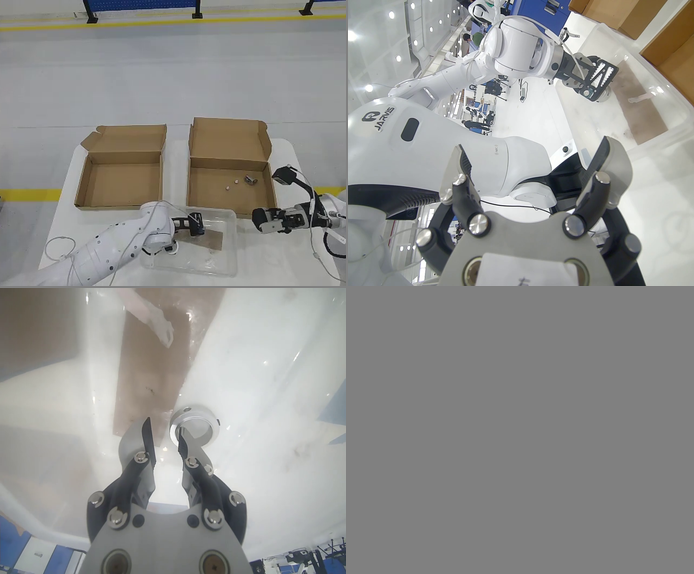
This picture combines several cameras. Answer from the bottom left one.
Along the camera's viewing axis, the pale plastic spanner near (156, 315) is 9 cm out.
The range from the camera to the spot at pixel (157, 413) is 13 cm.
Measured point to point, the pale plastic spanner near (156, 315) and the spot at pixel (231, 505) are 13 cm apart.
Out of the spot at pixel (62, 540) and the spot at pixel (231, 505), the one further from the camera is the spot at pixel (62, 540).
